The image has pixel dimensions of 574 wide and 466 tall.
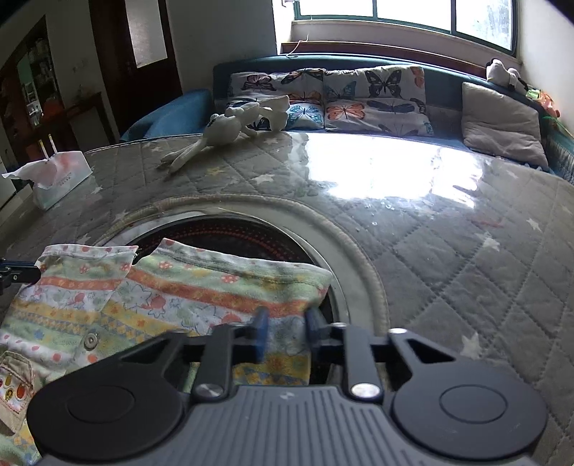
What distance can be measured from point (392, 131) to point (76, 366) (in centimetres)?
142.7

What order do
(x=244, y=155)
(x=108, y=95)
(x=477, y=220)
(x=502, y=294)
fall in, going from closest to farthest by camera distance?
(x=502, y=294)
(x=477, y=220)
(x=244, y=155)
(x=108, y=95)

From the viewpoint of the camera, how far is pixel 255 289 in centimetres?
18.8

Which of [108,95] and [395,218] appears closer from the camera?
[395,218]

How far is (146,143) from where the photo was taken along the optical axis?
45.3 cm

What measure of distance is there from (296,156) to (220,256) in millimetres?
186

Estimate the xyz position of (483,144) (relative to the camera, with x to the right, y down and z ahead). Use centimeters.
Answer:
(105.4, -55.5, 106.7)

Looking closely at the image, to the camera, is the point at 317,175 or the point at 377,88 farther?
the point at 377,88

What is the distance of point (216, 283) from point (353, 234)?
11.9 centimetres

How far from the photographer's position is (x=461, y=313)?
0.155 metres

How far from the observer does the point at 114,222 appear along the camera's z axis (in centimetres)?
26.8

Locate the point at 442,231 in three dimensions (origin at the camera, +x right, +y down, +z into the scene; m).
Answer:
(0.143, -0.015, 0.215)

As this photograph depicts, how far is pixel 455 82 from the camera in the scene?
1102mm

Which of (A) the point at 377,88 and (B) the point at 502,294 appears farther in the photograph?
(A) the point at 377,88

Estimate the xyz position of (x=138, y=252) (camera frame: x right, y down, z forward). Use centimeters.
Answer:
(-14.3, 0.5, 22.9)

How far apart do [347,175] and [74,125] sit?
3179 mm

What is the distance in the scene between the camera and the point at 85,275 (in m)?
0.208

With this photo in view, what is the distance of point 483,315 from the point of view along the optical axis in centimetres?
15.0

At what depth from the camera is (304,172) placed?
30.2cm

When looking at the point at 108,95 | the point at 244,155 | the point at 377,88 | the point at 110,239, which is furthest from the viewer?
the point at 108,95

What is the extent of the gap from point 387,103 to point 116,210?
1.420m

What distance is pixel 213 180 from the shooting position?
1.004 ft

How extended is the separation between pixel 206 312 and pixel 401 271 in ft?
0.479
